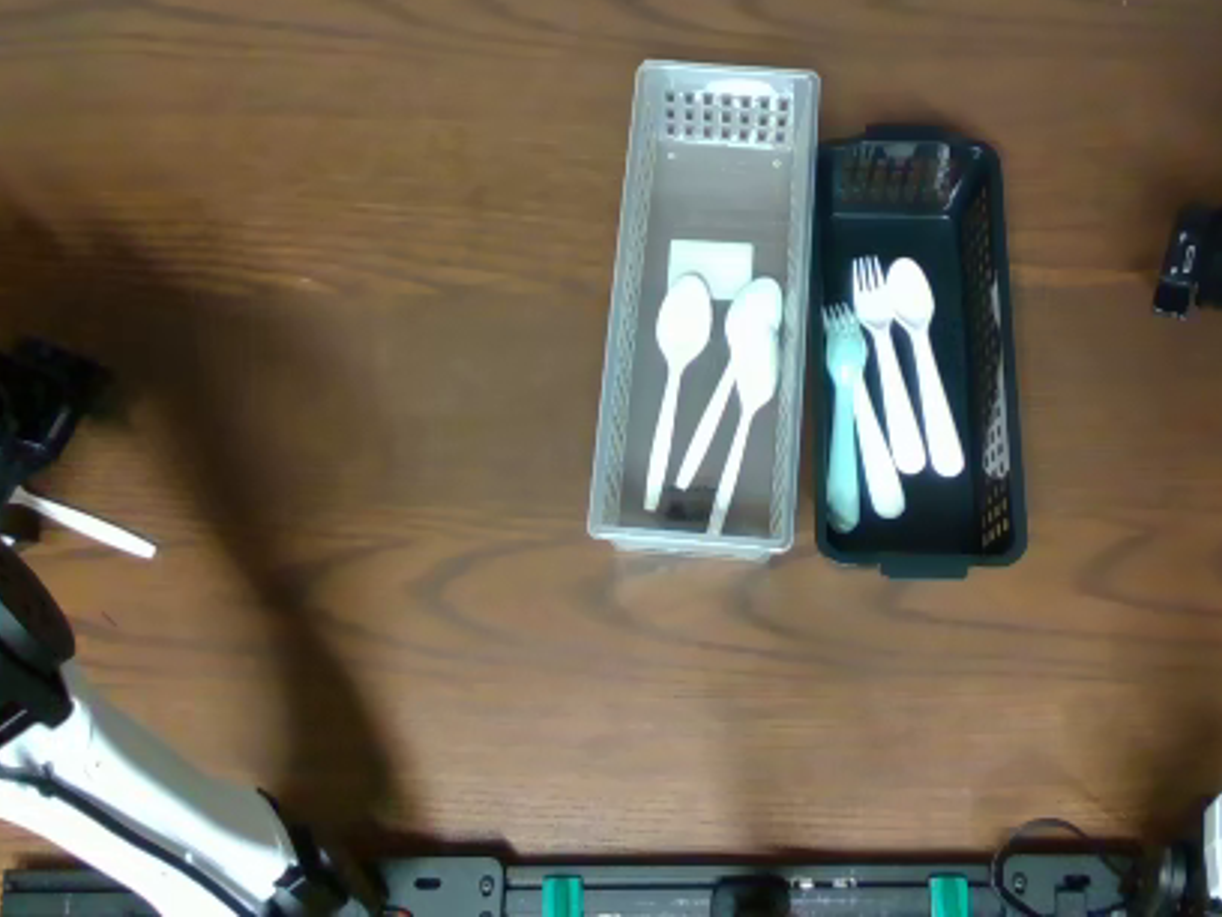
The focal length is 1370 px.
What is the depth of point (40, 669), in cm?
51.2
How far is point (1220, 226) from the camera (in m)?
0.793
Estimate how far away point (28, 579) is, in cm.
54.5
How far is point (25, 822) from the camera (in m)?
0.554
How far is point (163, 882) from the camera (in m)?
0.618
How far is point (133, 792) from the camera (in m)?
0.582
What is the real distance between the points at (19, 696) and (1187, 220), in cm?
66.6
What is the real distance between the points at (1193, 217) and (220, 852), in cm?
63.6
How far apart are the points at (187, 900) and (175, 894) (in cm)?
0.9
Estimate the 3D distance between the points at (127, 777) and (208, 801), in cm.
8.6
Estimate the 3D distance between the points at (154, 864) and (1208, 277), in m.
0.631
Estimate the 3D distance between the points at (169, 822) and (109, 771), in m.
0.049
